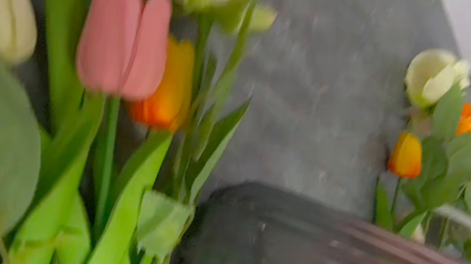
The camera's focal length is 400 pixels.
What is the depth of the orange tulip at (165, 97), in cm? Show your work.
True size: about 4.3 cm
Endpoints: (149, 126), (194, 50)
Apparent size = sqrt((194 - 149)^2 + (126 - 50)^2) = 88 px
Distance from the camera = focal length * true size / apparent size = 400 * 4.3 / 88 = 19.5 cm
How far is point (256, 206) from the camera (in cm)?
21.3
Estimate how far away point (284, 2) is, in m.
0.292
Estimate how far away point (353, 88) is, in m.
0.371
